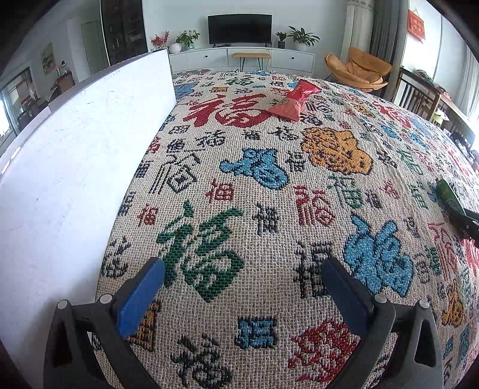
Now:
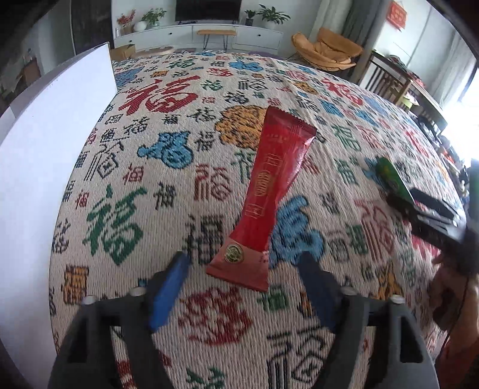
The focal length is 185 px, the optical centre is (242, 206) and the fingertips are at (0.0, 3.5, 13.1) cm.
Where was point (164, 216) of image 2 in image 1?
[269, 243]
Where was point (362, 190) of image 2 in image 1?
[431, 214]
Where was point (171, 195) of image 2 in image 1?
[274, 219]
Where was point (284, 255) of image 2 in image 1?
[386, 280]
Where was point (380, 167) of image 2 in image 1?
[440, 189]
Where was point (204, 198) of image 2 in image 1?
[309, 223]
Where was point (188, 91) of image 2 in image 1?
[259, 108]
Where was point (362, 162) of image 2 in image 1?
[426, 185]
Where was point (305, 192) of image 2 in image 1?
[394, 217]
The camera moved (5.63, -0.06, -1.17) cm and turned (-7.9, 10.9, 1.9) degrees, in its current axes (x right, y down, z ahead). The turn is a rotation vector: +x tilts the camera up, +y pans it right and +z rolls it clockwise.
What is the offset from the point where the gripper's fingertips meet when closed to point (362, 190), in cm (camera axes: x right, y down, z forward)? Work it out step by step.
Match in image 1: (431, 214)
Lens distortion: too large to triangulate
Estimated depth ≈ 18.3 cm
Right of the camera ≈ 14.2 cm
Down from the camera ≈ -1.8 cm
Offset = (right, down, depth) − fingertips = (14.2, -1.8, 18.3) − (0.0, 3.5, 13.1) = (14.2, -5.3, 5.2) cm
Would the fingertips close on that exact spot? no
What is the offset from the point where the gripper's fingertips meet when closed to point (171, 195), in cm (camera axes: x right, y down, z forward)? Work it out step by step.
Match in image 1: (274, 219)
Lens distortion: small
Corrected for the turn = (274, 219) rotated by (7.9, -10.9, -1.9) degrees = (238, 193)
Parallax in x = 238 − 171 = 67 px
Pixels from centre = 238 − 242 = -4 px
Depth = (focal length × move right − pixels from centre × move ahead) / parallax = (185 × 5.63 − (-4) × (-1.17)) / 67 = (1041.55 − 4.68) / 67 = 1036.87 / 67 = 15.5 cm
Right of the camera ≈ -6.2 cm
Down from the camera ≈ -0.9 cm
Offset = (right, down, depth) − fingertips = (-6.2, -0.9, 15.5) − (0.0, 3.5, 13.1) = (-6.2, -4.4, 2.4) cm
Would the fingertips close on that exact spot? no
